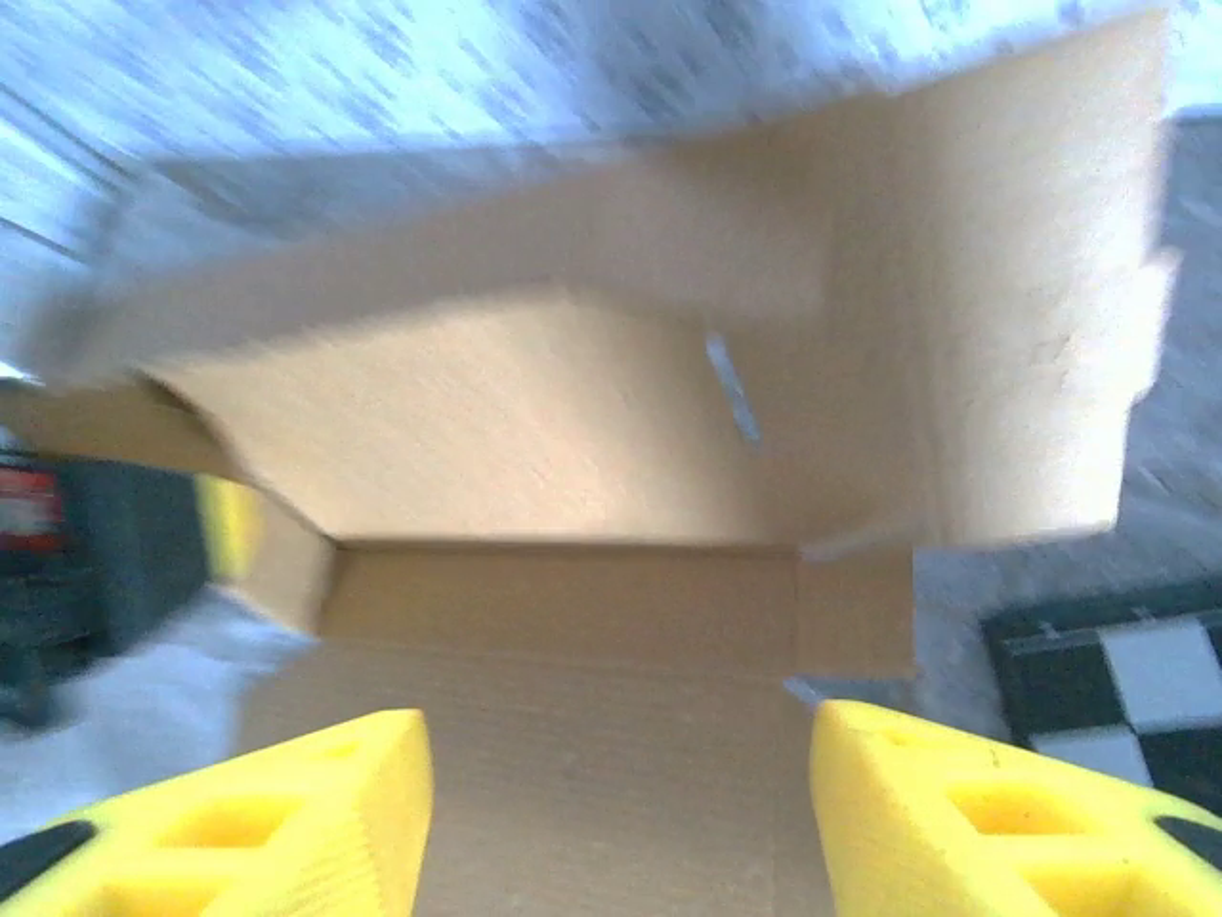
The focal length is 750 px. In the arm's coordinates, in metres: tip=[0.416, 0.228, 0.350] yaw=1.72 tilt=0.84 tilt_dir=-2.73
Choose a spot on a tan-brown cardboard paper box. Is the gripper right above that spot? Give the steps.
Tan-brown cardboard paper box: pixel (537, 539)
Going straight down, the gripper lands at: (753, 739)
Gap right in the image ≈ -0.071 m
Gap up in the image ≈ 0.067 m
Image right, in the arm's axes = (cos(yaw), sin(yaw)) = (cos(1.72), sin(1.72)) = (-0.149, 0.989)
Image up, in the arm's axes = (-sin(yaw), cos(yaw)) = (-0.989, -0.149)
Move = gap right · image right + gap up · image up = -0.071 · (-0.149, 0.989) + 0.067 · (-0.989, -0.149) = (-0.056, -0.080) m
Goal = tip + move = (0.416, 0.228) + (-0.056, -0.080) = (0.360, 0.148) m
Length of the move = √((-0.056)² + (-0.080)²) = 0.098 m
Lined up (within 0.02 m)? 0.098 ≥ 0.02, so no
